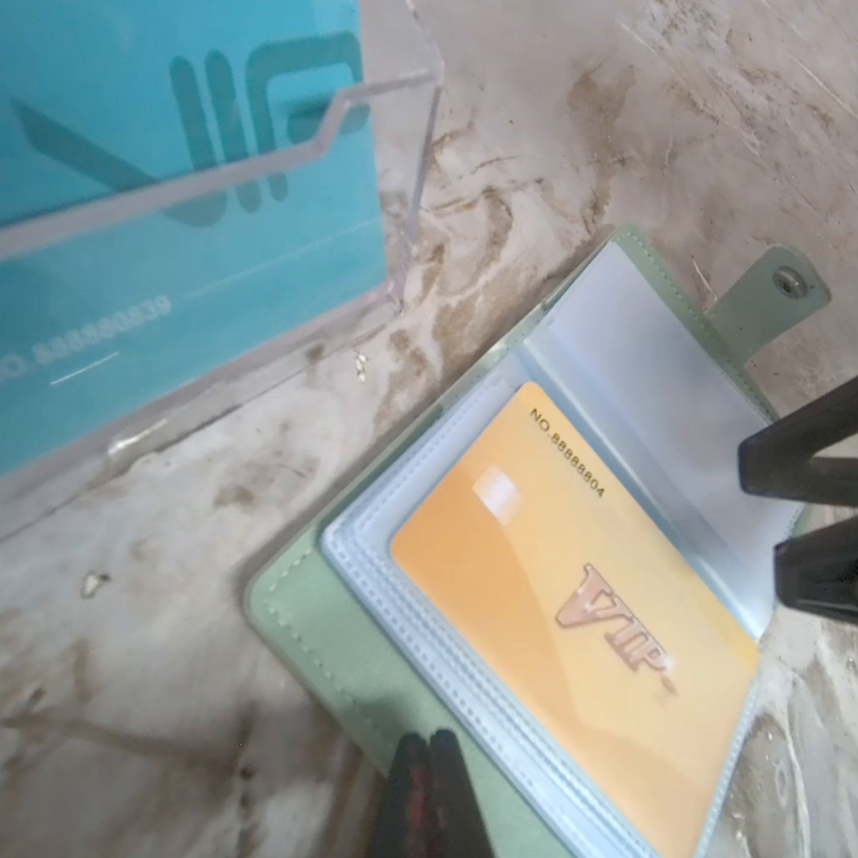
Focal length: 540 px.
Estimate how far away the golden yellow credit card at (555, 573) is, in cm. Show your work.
Physical size ≈ 8.6 cm
Endpoints: (458, 464), (724, 764)
Size in the image = √((724 - 458)² + (764 - 464)²) = 401 px
Distance from the camera = focal length × physical size / size in the image = 540 × 8.6 / 401 = 11.6 cm
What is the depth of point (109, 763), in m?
0.081
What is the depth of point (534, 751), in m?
0.103
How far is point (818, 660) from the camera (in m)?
0.162
